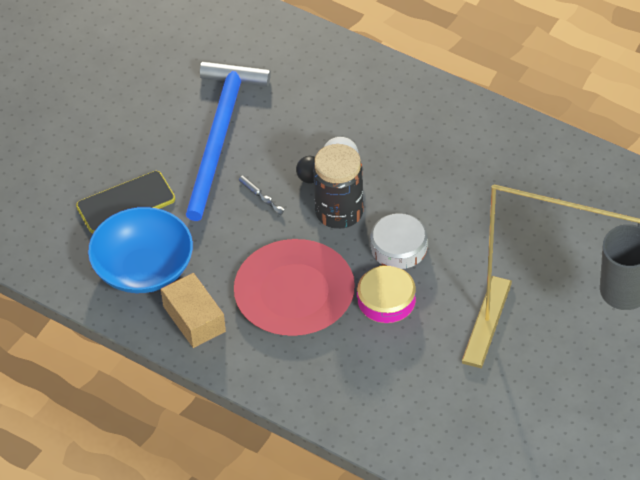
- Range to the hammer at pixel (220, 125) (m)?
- Approx. 3.44 meters.
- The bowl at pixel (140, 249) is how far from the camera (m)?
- Approx. 3.32 meters.
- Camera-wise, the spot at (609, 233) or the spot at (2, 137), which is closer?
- The spot at (609, 233).
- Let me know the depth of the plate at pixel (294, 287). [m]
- Approx. 3.27 meters.
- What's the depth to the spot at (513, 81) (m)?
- Approx. 4.58 meters.
